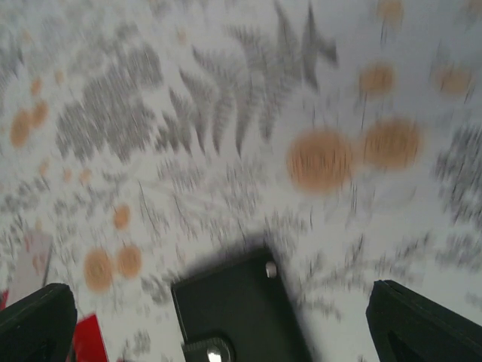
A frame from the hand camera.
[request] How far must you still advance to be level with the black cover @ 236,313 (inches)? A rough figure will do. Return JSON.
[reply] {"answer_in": 3}
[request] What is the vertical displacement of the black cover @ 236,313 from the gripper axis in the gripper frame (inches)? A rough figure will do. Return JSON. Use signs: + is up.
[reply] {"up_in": -3}
